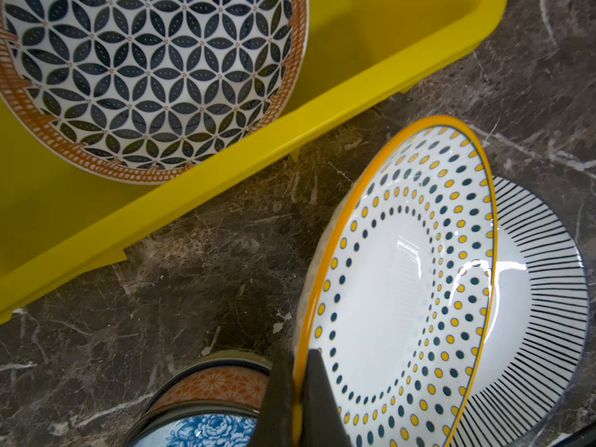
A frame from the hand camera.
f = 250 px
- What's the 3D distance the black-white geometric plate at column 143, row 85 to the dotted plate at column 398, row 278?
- roughly 222 mm
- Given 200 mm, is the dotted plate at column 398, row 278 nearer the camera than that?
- yes
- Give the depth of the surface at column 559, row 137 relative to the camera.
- Estimated at 218 mm.
